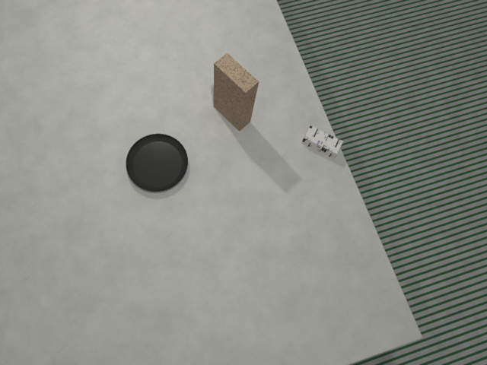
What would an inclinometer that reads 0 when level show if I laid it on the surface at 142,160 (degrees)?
0°
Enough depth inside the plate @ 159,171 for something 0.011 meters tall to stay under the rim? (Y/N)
Y
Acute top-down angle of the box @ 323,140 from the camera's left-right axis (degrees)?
27°
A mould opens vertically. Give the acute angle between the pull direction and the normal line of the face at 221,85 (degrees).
90°
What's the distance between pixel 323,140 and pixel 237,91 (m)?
0.290 meters
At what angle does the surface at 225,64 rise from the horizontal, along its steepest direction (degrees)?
0°
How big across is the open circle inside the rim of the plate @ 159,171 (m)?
0.164 meters
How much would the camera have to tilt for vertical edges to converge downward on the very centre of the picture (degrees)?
18°
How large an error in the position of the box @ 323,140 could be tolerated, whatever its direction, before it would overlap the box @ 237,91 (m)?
0.154 meters
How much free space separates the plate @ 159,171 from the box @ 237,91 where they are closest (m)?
0.148 meters
